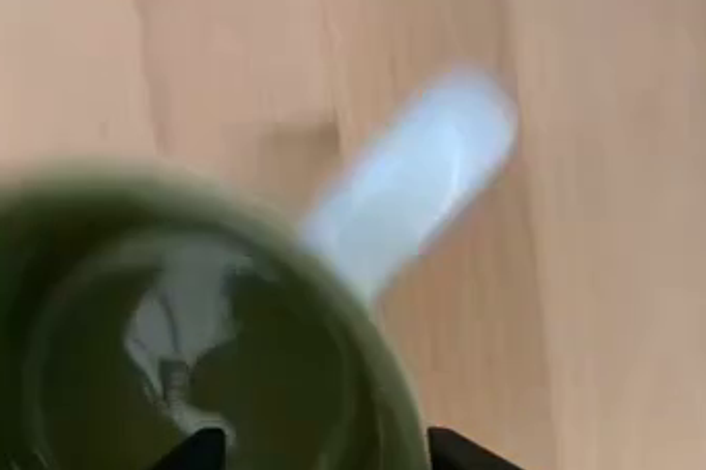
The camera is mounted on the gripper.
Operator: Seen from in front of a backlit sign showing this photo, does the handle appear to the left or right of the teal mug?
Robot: Right.
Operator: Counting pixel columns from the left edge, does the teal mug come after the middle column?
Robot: No.
